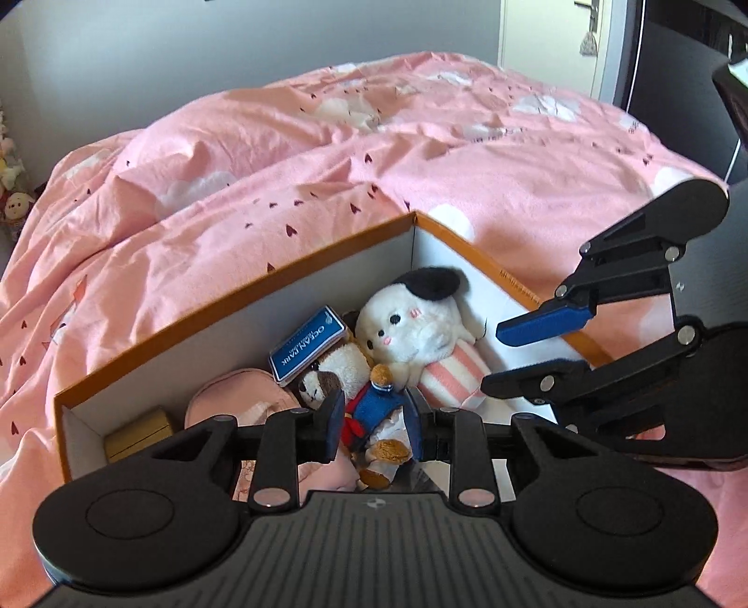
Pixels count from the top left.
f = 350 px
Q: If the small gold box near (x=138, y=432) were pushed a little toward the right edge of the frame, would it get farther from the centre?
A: No
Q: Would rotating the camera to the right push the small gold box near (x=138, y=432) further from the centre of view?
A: Yes
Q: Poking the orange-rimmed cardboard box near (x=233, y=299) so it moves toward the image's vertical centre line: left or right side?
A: Left
